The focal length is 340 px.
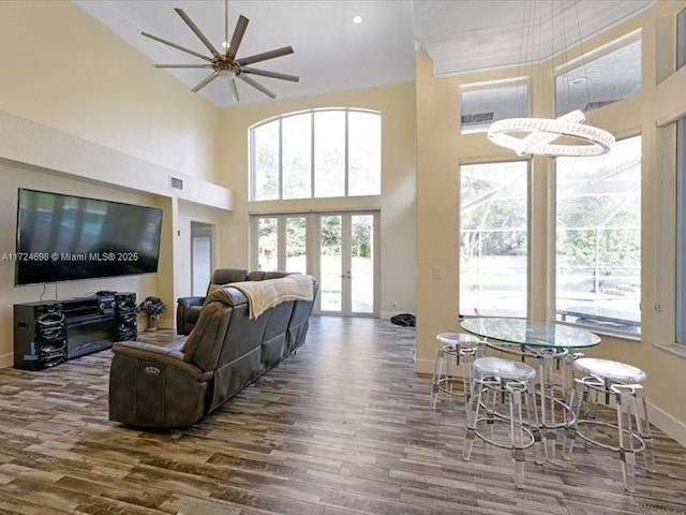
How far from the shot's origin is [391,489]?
6.57ft

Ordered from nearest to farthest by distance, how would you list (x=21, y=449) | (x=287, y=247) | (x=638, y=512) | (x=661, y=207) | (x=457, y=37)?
(x=638, y=512), (x=21, y=449), (x=661, y=207), (x=457, y=37), (x=287, y=247)

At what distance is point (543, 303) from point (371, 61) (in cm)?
571

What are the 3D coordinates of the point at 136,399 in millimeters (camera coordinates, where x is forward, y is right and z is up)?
(2609, -1602, -1103)

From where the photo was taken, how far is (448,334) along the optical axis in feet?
11.0

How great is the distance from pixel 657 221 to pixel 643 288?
1.91 feet

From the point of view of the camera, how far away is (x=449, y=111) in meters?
3.89

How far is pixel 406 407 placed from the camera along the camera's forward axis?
10.1 ft

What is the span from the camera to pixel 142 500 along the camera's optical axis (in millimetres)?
1897

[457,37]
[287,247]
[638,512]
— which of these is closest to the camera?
[638,512]

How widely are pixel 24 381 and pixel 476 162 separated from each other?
5.58 meters

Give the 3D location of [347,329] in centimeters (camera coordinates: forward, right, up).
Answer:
(632, 9, -136)

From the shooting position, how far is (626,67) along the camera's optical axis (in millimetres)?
3141

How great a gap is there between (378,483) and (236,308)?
5.11 ft

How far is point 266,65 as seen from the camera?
22.8 ft

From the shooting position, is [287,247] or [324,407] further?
[287,247]

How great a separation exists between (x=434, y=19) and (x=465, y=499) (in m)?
4.08

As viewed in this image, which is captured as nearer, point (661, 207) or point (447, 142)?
point (661, 207)

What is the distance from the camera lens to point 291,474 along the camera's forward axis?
7.00ft

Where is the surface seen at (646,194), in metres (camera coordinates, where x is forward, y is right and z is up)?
(2.93, 2.65, 0.55)

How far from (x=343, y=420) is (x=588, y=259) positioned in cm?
291

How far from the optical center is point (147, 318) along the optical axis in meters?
6.14

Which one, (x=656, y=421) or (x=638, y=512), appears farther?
(x=656, y=421)
